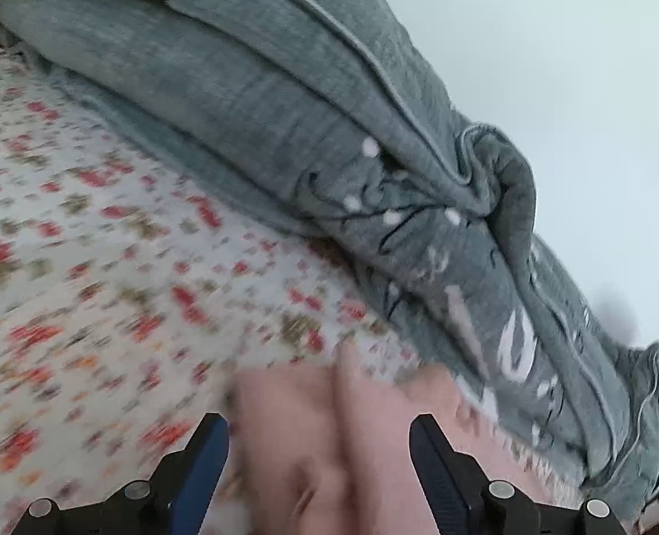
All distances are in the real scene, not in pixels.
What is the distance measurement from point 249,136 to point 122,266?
0.478 ft

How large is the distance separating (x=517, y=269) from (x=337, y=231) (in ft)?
0.697

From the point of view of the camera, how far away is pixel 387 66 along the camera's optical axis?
0.904ft

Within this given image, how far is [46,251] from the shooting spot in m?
0.140

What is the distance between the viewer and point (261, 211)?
31.8cm

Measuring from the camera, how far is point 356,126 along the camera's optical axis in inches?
10.89

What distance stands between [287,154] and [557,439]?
0.536 metres

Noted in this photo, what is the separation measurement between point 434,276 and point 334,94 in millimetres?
179

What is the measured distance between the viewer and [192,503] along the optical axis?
0.222 ft

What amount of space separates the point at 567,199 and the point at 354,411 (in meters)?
0.677

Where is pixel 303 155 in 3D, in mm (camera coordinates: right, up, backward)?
(-20, 90, -272)

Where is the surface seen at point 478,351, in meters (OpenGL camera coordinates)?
(0.160, -0.084, -0.346)

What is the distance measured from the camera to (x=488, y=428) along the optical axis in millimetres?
356

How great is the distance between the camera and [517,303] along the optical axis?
1.135 ft

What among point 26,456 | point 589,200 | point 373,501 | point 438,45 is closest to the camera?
point 26,456

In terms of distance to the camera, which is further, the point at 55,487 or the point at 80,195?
the point at 80,195

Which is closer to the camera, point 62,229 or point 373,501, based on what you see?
point 373,501

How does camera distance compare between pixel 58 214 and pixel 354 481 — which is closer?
pixel 354 481

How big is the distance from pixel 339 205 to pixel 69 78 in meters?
0.311

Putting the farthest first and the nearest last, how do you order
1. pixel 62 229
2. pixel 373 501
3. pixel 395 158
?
pixel 395 158
pixel 62 229
pixel 373 501

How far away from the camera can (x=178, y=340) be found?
0.165 metres

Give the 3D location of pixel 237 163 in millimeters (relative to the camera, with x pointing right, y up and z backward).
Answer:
(-76, 91, -287)

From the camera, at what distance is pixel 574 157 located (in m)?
0.562
